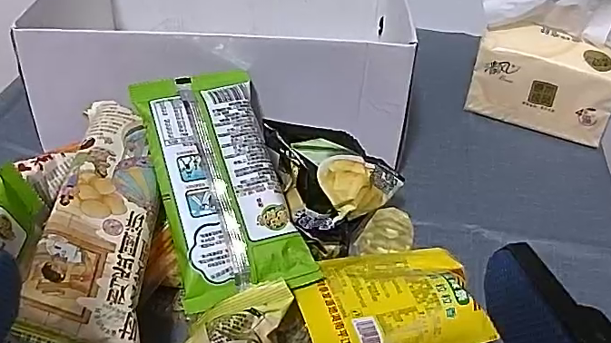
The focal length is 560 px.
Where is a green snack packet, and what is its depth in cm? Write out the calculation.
Location: (235, 238)
Opposite edges: (163, 200), (275, 171)
Span in the image = √((275 − 163)² + (200 − 171)²) = 116 px
Actual span ≈ 6.8 cm
Depth = focal length × actual span ÷ span in the image = 560 × 6.8 ÷ 116 = 32.8 cm
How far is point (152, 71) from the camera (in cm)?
38.8
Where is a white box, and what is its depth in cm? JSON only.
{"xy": [310, 16], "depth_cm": 57.0}
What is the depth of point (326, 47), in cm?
36.4
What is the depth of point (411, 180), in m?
0.414
